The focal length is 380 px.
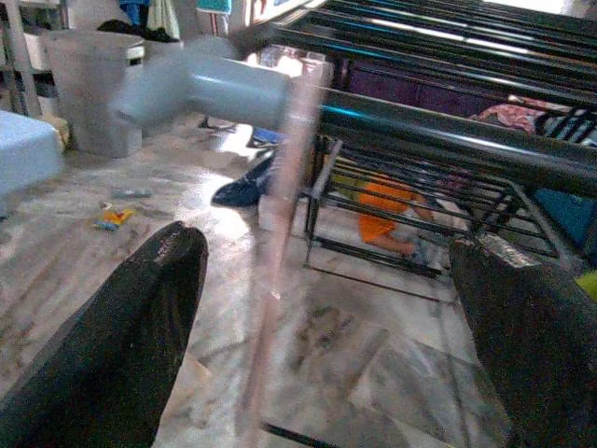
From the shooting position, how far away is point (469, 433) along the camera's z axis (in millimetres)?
887

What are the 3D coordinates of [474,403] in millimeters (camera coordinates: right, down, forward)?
(450, 469, 955)

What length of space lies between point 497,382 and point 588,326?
0.029 metres

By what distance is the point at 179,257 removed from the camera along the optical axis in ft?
0.258

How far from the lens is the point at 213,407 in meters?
0.859

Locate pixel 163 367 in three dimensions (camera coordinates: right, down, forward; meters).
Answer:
(-0.026, 0.029, 0.074)

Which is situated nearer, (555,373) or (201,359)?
(555,373)

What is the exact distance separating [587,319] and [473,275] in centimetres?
2.9

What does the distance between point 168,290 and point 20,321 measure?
1.148 metres

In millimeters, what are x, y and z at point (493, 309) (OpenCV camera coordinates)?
(42, 19, 80)

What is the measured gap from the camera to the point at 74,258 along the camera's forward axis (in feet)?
3.896

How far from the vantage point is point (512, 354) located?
75 millimetres

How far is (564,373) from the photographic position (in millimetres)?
62

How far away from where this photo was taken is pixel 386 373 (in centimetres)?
99.9

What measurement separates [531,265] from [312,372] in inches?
38.43

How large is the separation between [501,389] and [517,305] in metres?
0.022

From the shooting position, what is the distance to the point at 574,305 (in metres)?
0.063

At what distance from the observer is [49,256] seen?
1.175 meters

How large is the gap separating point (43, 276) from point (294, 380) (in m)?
0.784

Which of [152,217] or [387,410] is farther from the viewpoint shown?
[152,217]

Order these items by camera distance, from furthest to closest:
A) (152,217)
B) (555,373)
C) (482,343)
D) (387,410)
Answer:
(152,217), (387,410), (482,343), (555,373)

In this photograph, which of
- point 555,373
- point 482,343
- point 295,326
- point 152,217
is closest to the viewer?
point 555,373

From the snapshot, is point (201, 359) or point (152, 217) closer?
point (201, 359)
